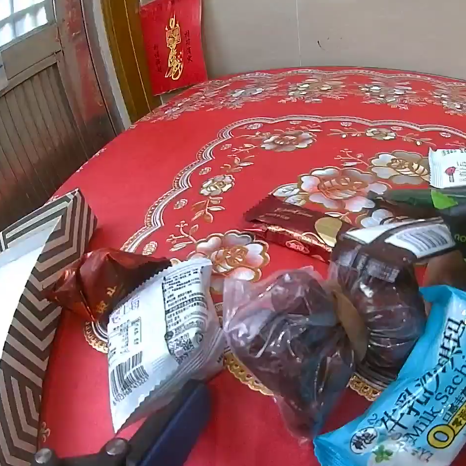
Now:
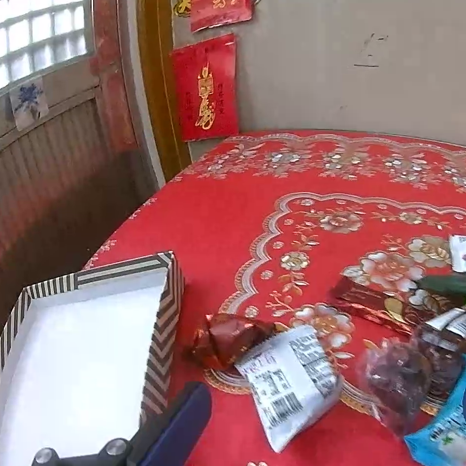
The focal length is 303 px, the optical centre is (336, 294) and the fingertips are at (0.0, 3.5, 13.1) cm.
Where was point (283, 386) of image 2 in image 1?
[135, 342]
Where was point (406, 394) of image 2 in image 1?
[299, 363]
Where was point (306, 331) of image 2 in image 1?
[193, 265]
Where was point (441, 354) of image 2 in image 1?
[377, 293]
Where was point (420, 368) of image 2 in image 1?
[339, 318]
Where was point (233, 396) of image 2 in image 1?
[102, 356]
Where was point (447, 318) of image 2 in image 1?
[390, 227]
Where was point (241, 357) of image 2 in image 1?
[114, 303]
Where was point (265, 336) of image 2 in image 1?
[148, 276]
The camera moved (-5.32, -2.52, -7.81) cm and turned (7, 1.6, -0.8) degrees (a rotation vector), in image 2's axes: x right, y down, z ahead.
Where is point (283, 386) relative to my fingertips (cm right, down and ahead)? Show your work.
Match in image 1: (135, 342)
Lens distortion: too large to triangulate
Depth ≈ 17.4 cm
Right of the camera ≈ -3.2 cm
Down from the camera ≈ 5.5 cm
From the fingertips = (right, down, depth) - fingertips = (-3.2, 5.5, 17.4) - (0.0, 3.5, 13.1) = (-3.2, 2.0, 4.3) cm
Between the fingers? no
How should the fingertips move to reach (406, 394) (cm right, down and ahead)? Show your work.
Match in image 1: (299, 363)
Lens distortion: small
With the camera's turn undone = (299, 363) rotated by (-7, -1.6, 0.8) degrees = (288, 403)
Parallax in x = 288 - 406 = -118 px
Pixels from centre = 288 - 336 = -48 px
Depth = (focal length · move right - pixels from centre · move ahead) / parallax = (303 · (-5.32) - (-48) · (-7.81)) / (-118) = (-1611.96 - 374.88) / (-118) = -1986.84 / (-118) = 16.8 cm
Right of the camera ≈ 4.1 cm
Down from the camera ≈ 5.9 cm
From the fingertips = (right, down, depth) - fingertips = (4.1, 5.9, 16.8) - (0.0, 3.5, 13.1) = (4.1, 2.4, 3.7) cm
Between the fingers? no
